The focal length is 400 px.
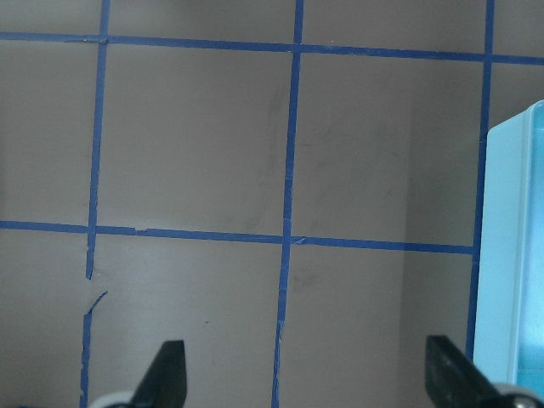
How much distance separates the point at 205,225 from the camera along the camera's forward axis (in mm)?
495

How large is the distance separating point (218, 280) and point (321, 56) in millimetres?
307

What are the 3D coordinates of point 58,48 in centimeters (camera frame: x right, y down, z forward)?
(-27.1, -19.5, 49.4)

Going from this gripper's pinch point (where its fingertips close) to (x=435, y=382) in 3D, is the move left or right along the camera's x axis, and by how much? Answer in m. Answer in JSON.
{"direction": "right", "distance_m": 0.044}

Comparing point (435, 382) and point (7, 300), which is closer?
point (435, 382)

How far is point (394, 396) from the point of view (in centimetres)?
49.5

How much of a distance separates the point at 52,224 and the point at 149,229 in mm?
123

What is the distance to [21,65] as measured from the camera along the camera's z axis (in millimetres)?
495

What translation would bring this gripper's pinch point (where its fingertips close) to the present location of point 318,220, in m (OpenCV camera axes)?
(0.044, -0.037, 0.333)

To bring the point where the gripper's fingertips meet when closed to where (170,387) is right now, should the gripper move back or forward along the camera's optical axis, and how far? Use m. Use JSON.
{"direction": "back", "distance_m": 0.035}

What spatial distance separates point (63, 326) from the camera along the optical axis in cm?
50.1

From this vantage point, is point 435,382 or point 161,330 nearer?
point 435,382

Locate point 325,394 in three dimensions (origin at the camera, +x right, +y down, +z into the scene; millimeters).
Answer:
(64, 240, 496)

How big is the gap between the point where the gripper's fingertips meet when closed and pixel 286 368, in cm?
36.8

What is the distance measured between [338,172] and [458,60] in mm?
202

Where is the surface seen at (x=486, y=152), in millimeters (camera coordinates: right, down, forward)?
(262, -63, 486)

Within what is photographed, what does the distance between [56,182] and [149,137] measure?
0.429 ft

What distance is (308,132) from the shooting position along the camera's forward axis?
49.1 cm

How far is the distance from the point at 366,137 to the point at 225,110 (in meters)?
0.178

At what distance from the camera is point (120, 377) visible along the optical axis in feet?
1.642

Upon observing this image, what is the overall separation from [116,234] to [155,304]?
102 mm

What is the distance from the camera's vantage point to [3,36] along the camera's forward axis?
49.5cm

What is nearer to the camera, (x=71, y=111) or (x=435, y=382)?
(x=435, y=382)

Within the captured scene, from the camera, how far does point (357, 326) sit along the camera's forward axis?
19.47 inches

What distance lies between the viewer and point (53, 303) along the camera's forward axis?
500mm
